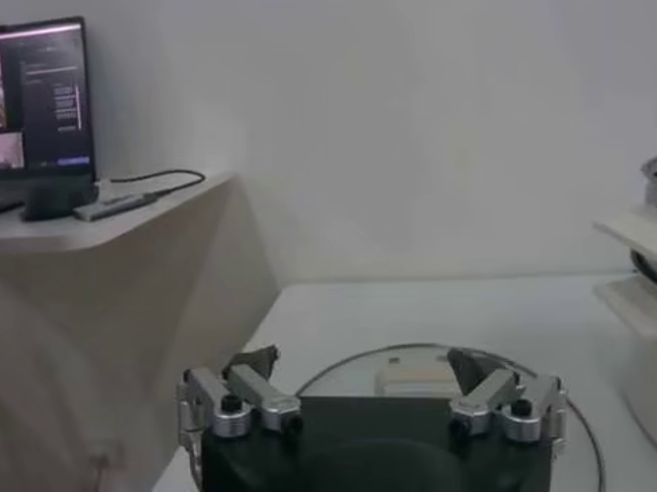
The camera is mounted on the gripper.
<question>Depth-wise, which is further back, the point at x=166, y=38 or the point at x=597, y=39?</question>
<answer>The point at x=166, y=38</answer>
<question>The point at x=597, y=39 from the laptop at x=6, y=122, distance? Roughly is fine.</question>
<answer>35 inches</answer>
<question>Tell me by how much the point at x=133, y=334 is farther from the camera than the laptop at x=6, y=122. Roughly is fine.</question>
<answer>6 inches</answer>
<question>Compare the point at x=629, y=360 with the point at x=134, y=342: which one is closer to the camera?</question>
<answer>The point at x=629, y=360</answer>
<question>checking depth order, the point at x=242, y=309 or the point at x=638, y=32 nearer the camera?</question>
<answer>The point at x=638, y=32</answer>
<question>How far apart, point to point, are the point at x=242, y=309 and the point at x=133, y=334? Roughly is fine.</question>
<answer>10 inches</answer>
